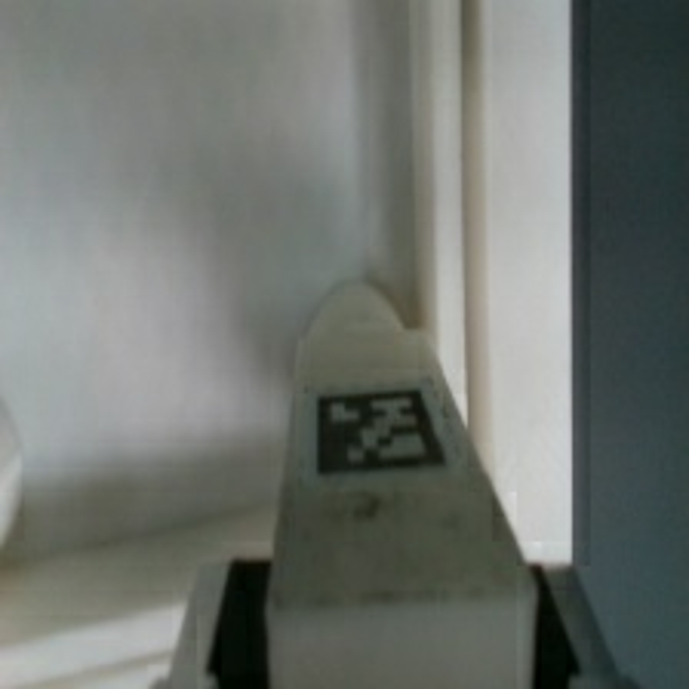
the spot at [290, 87] range from camera:
12.8 centimeters
closer to camera (the spot at [349, 186] vs the spot at [505, 155]):
the spot at [505, 155]
the spot at [407, 321]-to-spot at [647, 484] depth gap:
2.1 centimeters
camera-nearest of the spot at [610, 564] and the spot at [96, 109]:
the spot at [96, 109]
estimated 3D distance, the spot at [96, 109] to the spot at [349, 186]:
6.6 centimeters
range the spot at [647, 484] to the spot at [407, 321]:
8.7 centimeters
dist the spot at [290, 87] to the spot at [610, 564]:
13.3 centimeters
